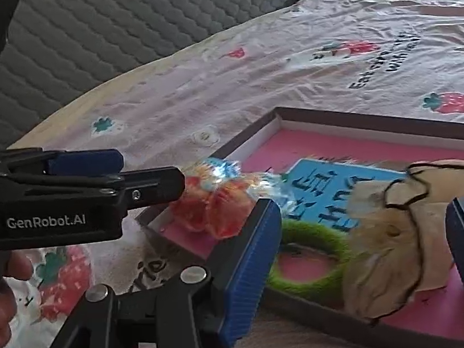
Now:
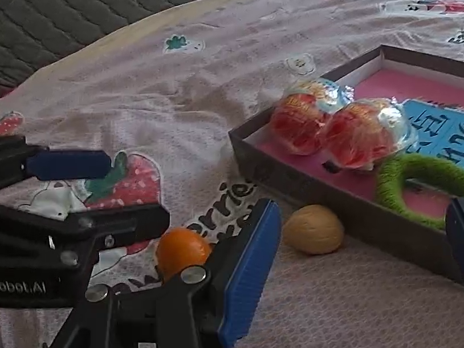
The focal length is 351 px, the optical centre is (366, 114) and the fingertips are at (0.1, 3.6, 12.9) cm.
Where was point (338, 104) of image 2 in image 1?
[222, 180]
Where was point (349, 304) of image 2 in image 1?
out of view
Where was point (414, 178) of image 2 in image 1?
[293, 242]
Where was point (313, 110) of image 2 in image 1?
[199, 191]
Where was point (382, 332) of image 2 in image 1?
out of view
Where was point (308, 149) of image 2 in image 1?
[200, 225]
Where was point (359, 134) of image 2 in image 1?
[230, 209]
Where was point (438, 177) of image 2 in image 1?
[310, 240]
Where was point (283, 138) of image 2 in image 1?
[181, 218]
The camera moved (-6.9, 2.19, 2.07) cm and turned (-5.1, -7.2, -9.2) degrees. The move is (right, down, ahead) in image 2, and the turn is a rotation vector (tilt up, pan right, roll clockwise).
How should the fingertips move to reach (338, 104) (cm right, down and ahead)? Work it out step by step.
Same point in image 1: (222, 180)
Lens distortion: too large to triangulate
Estimated depth ~ 27.1 cm
Right of the camera = (x - centre x) * depth / focal length = (338 - 366) * 27.1 / 351 = -2.2 cm
Down from the camera = (y - centre y) * depth / focal length = (104 - 114) * 27.1 / 351 = -0.8 cm
Offset = (right, down, depth) - fingertips = (-2.2, -0.8, 27.1) - (0.1, 3.6, 12.9) = (-2.3, -4.4, 14.2) cm
Is that point where the fingertips would close? no
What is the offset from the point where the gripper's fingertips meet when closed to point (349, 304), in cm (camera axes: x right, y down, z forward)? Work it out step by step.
Same point in image 1: out of view, so can't triangulate
Estimated depth ~ 16.4 cm
Right of the camera ~ -0.9 cm
Down from the camera ~ 9.9 cm
Offset = (right, down, depth) - fingertips = (-0.9, 9.9, 16.4) - (0.1, 3.6, 12.9) = (-1.0, 6.3, 3.5) cm
Is that point where the fingertips would close? no
